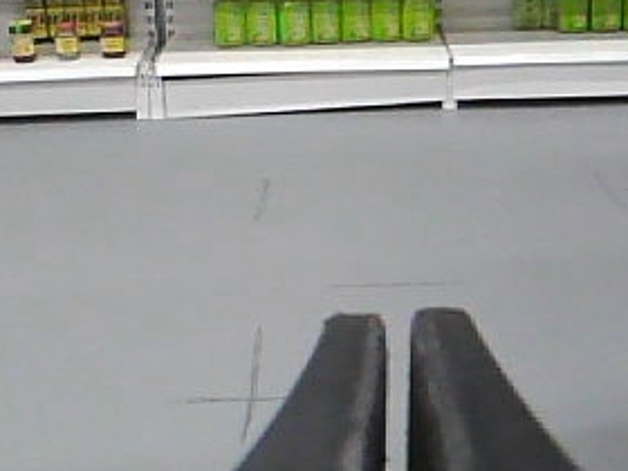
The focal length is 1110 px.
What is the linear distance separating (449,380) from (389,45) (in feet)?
11.03

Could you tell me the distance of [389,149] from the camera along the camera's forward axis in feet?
9.94

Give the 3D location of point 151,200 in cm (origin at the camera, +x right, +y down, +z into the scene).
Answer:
(-39.8, -8.7, 274.8)

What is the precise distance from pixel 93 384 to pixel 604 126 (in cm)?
174.9

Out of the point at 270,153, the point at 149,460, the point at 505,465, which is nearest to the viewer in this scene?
the point at 505,465

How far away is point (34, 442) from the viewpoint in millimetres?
1831

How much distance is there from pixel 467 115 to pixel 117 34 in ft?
3.56

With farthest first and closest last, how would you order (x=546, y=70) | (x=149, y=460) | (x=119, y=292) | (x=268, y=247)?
1. (x=546, y=70)
2. (x=268, y=247)
3. (x=119, y=292)
4. (x=149, y=460)

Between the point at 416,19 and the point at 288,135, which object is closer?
the point at 288,135

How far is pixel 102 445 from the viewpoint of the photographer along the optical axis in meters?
1.81

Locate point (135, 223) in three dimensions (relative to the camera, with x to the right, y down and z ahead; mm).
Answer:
(-414, -31, 2623)

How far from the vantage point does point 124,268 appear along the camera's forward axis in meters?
2.41

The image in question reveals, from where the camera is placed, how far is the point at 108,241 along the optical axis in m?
2.54

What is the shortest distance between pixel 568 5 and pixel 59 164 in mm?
1612

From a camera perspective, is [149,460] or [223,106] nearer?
[149,460]

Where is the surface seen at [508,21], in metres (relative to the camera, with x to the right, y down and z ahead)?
(0.626, -0.693, 3.514)

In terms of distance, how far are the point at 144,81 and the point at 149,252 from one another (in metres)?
0.95

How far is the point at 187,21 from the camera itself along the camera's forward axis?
11.464ft

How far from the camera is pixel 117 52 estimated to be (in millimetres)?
3372

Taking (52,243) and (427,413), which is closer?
(427,413)

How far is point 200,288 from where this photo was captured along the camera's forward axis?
7.570 feet

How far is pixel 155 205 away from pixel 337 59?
0.87 m

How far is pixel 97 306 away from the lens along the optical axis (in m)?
2.26
